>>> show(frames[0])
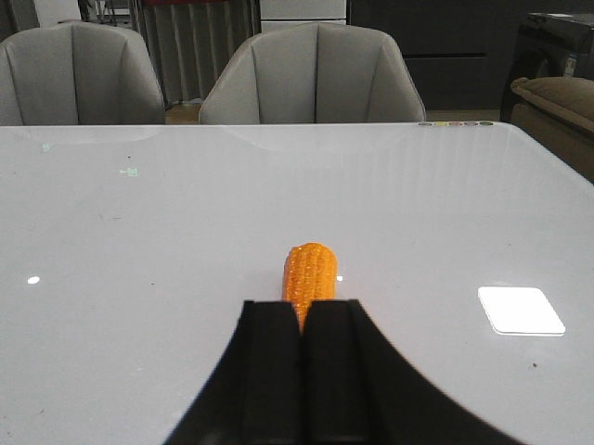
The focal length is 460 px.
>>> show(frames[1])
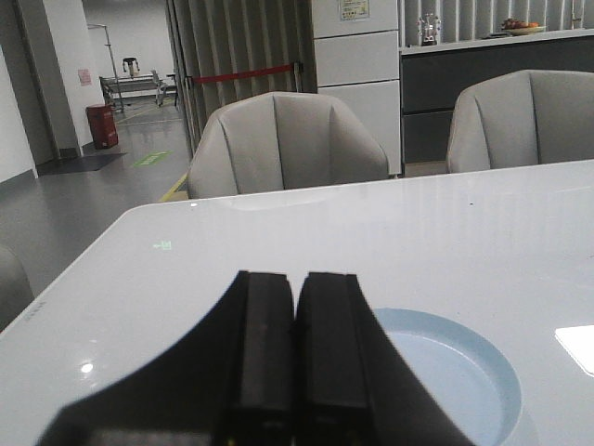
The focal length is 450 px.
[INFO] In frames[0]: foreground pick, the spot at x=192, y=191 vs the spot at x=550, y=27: The spot at x=192, y=191
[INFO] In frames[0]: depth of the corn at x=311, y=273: 37.0 cm
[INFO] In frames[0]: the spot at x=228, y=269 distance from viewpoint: 45.6 cm
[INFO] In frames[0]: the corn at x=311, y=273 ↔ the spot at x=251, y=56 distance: 78.7 cm
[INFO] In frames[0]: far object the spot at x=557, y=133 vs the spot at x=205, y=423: The spot at x=557, y=133
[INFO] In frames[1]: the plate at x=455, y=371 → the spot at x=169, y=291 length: 34.3 cm
